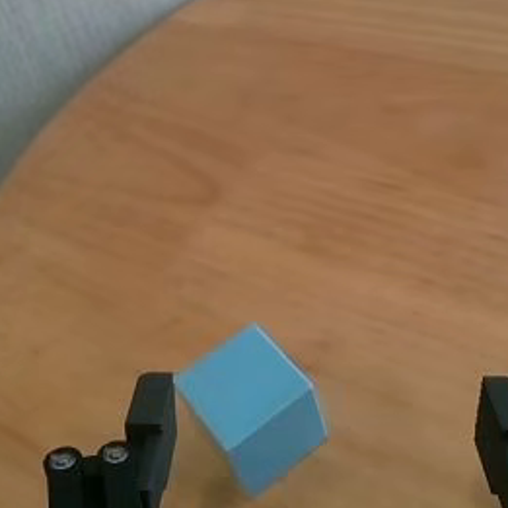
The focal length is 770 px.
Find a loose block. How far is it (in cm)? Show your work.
Position in the image: (252, 405)
Edges: (217, 347), (296, 463)
Apparent span = √((296 − 217)² + (463 − 347)²) = 140 px
Actual span ≈ 4.1 cm
Depth = focal length × actual span ÷ apparent span = 770 × 4.1 ÷ 140 = 22.5 cm
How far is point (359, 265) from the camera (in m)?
0.277
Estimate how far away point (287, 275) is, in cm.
27.9
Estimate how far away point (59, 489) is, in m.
0.134
